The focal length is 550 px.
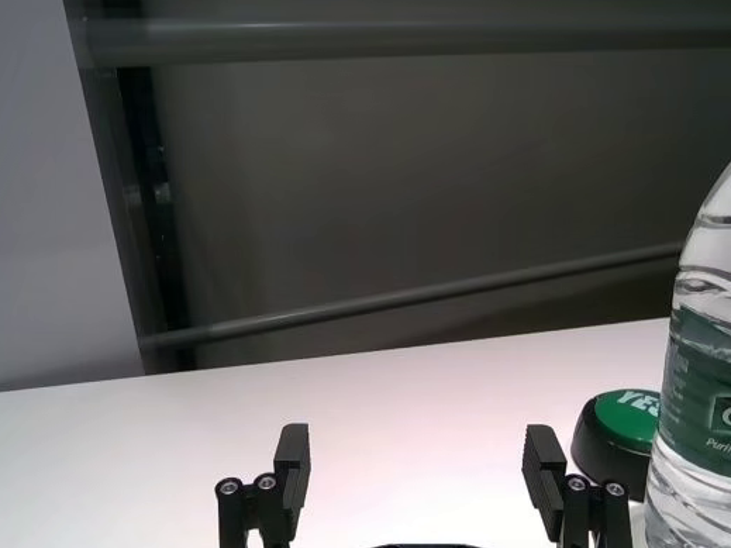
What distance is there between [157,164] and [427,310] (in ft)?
1.67

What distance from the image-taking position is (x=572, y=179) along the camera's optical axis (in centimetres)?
100.3

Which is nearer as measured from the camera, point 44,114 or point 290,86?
point 44,114

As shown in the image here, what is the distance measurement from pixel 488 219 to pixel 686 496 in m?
0.78

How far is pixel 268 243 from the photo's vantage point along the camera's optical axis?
889 millimetres

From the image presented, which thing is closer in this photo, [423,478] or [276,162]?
[423,478]

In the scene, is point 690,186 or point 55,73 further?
point 690,186

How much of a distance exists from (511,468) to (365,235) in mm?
630

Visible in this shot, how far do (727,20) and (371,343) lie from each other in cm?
74.1

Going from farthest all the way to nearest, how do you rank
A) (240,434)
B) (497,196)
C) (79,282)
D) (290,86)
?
1. (497,196)
2. (290,86)
3. (79,282)
4. (240,434)

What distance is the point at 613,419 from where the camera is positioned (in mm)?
310

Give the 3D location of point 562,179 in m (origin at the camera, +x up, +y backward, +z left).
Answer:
(0.172, -0.999, -0.361)

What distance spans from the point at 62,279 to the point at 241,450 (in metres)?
0.25

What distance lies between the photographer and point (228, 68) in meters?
0.81

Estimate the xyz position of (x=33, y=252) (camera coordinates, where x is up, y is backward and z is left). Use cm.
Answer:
(1.8, -47.6, 28.0)

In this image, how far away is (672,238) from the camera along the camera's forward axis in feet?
3.61

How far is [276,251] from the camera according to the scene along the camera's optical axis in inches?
35.27

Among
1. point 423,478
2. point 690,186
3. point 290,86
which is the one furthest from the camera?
point 690,186

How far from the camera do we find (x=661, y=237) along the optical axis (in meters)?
1.09

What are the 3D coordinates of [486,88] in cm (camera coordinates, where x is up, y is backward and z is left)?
(30.7, -91.1, -20.1)

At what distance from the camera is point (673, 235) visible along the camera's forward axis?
109.8 cm

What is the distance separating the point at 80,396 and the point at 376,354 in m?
0.25

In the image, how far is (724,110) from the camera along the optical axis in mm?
1047
